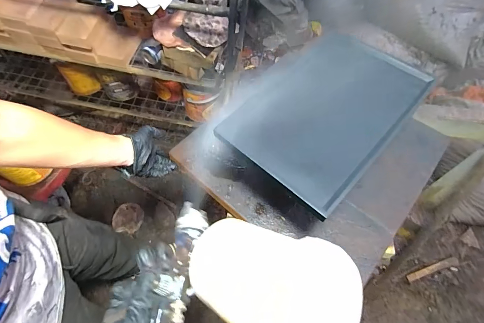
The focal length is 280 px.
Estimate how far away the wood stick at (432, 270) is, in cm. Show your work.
Endpoints: (405, 279), (458, 260)
Real span ~ 25.8 cm
Span in pixels = sqrt((458 - 405)**2 + (279 - 260)**2) = 56 px
Distance = focal length * real span / span in pixels = 280 * 25.8 / 56 = 129.0 cm
